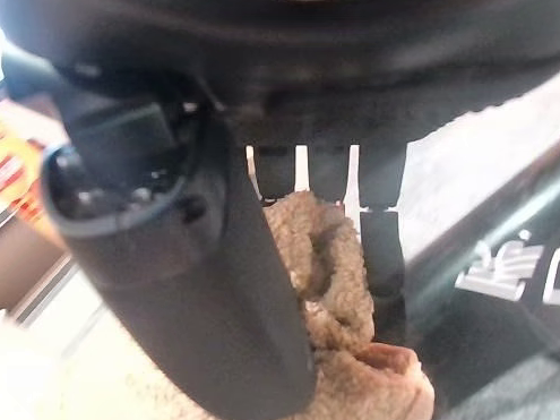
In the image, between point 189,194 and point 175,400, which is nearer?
point 189,194

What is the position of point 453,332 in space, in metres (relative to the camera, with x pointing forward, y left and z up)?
(0.116, -0.062, -0.044)

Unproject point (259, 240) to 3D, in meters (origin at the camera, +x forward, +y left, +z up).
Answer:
(0.061, 0.004, -0.006)

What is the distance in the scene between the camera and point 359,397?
83 mm

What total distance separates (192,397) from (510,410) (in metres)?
0.101

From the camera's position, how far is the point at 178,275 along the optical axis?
0.053 metres

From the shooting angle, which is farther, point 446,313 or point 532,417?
point 446,313

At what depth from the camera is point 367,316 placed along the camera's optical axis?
0.089 metres

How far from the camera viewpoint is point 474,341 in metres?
0.110

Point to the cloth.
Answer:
[370, 403]

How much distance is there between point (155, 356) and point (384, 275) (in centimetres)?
7.1

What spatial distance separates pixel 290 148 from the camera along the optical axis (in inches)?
4.41

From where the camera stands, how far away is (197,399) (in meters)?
0.068

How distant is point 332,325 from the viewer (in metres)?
0.086

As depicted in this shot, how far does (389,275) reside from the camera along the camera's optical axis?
10.4cm

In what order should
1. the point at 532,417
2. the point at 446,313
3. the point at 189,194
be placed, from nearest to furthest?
1. the point at 189,194
2. the point at 532,417
3. the point at 446,313

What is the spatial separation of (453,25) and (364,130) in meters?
0.023
